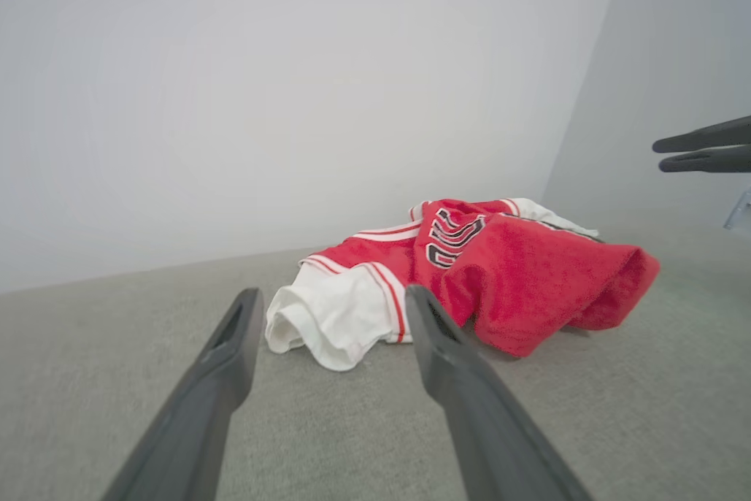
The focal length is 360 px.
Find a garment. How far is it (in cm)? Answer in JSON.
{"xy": [517, 269], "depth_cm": 24.6}
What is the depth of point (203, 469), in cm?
6.0
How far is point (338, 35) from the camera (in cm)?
43.1
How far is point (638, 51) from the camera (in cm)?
56.8
